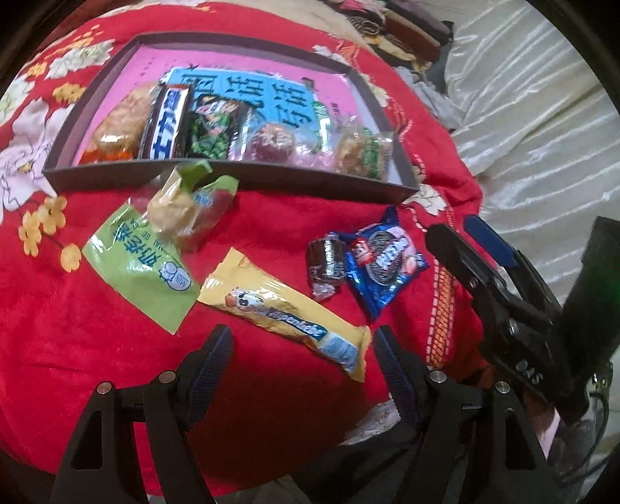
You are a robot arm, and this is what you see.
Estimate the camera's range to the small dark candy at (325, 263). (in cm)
16
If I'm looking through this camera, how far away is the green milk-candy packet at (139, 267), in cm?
11
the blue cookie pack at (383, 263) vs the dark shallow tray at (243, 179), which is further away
blue cookie pack
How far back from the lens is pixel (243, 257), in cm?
14
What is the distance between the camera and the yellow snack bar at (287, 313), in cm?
13
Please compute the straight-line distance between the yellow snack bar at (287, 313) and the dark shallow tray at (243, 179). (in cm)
8
